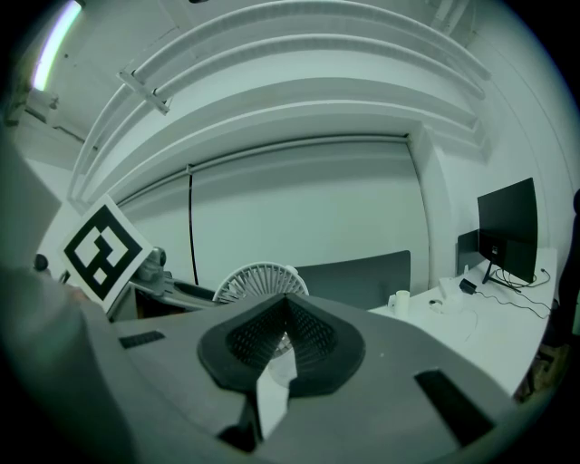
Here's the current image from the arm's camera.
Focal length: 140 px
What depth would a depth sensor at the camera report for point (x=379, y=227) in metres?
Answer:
0.767m
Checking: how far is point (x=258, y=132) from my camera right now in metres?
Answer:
0.746m
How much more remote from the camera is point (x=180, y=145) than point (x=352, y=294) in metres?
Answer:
0.209m
